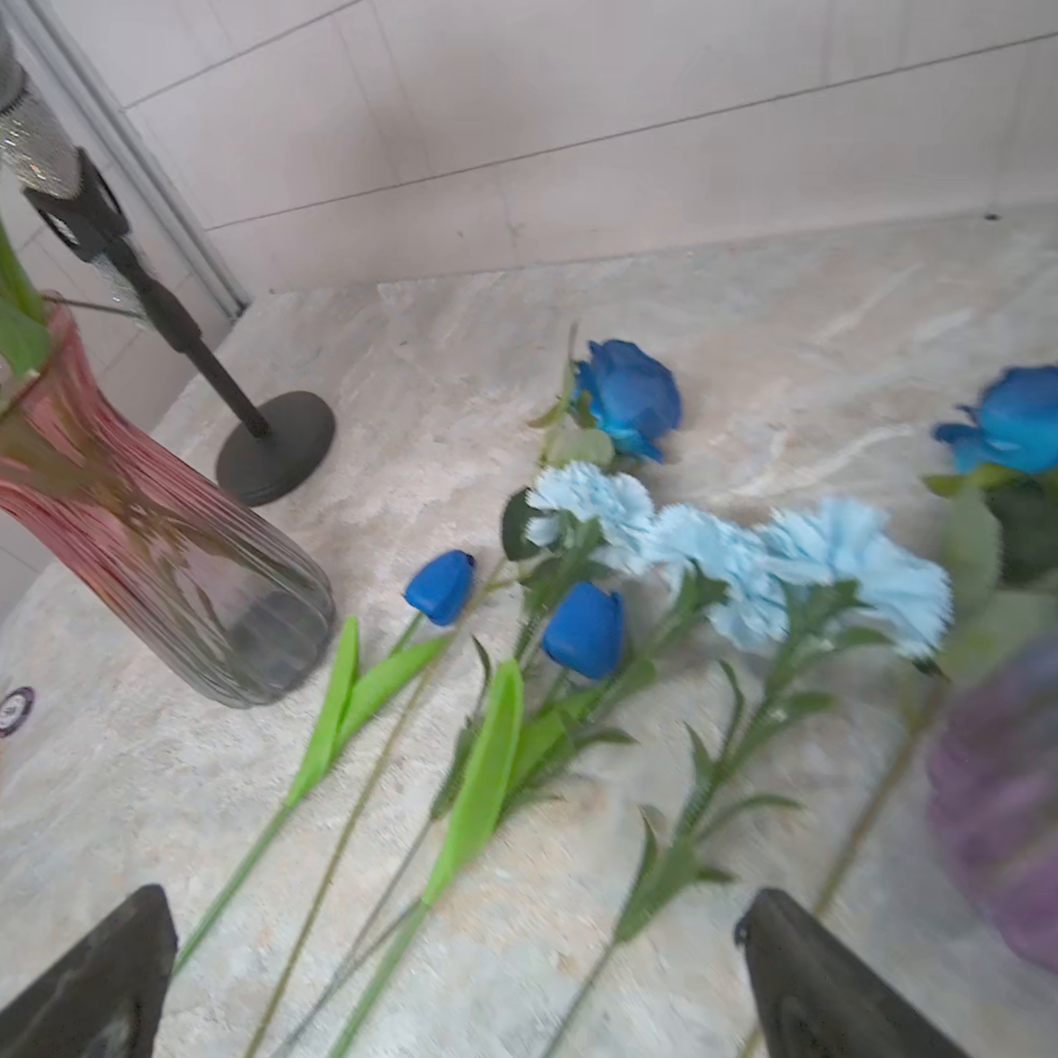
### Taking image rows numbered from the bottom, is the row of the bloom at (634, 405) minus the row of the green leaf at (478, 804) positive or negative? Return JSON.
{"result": "positive"}

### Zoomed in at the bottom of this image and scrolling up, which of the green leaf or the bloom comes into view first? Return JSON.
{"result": "the green leaf"}

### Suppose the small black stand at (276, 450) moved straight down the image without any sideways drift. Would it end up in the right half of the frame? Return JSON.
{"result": "no"}

